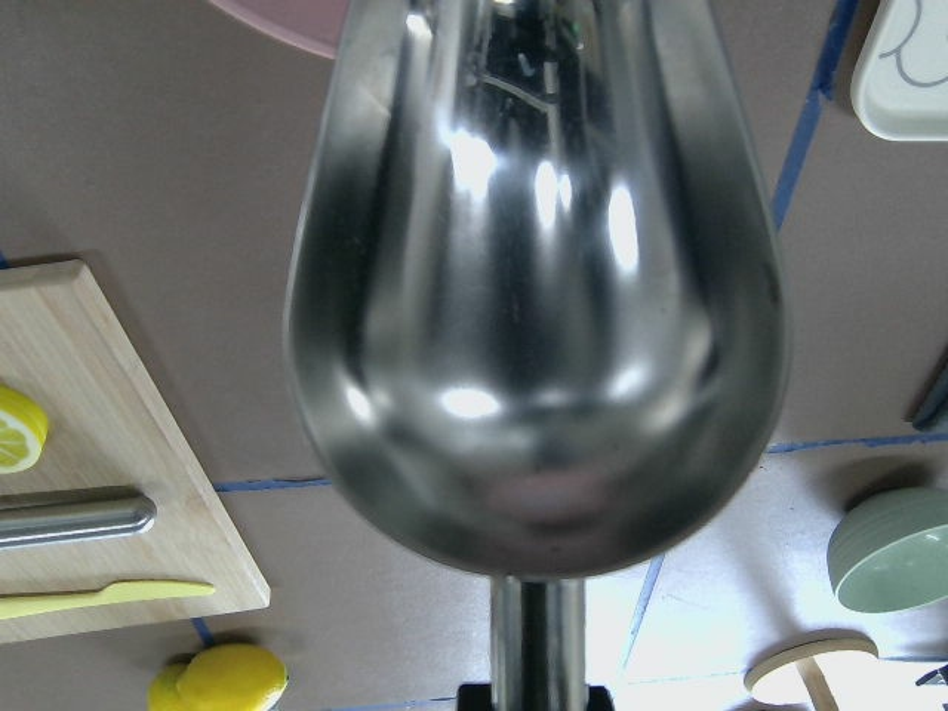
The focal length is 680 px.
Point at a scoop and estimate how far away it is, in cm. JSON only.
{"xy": [538, 319], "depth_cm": 8.9}
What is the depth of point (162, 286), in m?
0.354
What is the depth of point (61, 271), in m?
0.332
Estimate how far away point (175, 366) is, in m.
0.391
